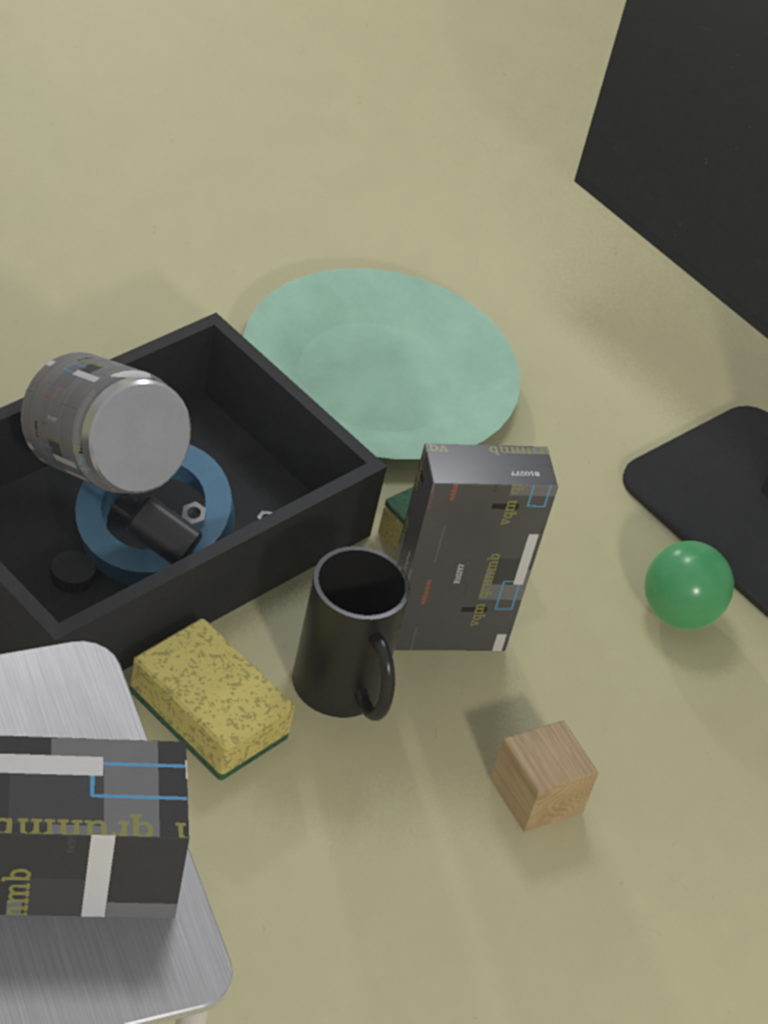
(1) Of the jar near (105, 423) and the plate near (390, 358), is the latter farther from the camera?
Solution: Yes
(2) What's the as-the-crow-flies distance from the box near (472, 543) to the jar near (105, 423) in cm?
Solution: They're about 26 centimetres apart.
(3) From the camera's point of view, which is nearer: the nut near (197, 510) or the spot at (27, 686)?
Solution: The closer one is the spot at (27, 686).
(4) I need to know which is nearer the camera, the spot at (288, 311) or the spot at (448, 531).
Solution: Going with the spot at (448, 531).
(5) Camera-to-spot at (563, 475) range in cm?
Solution: The depth is 173 centimetres.
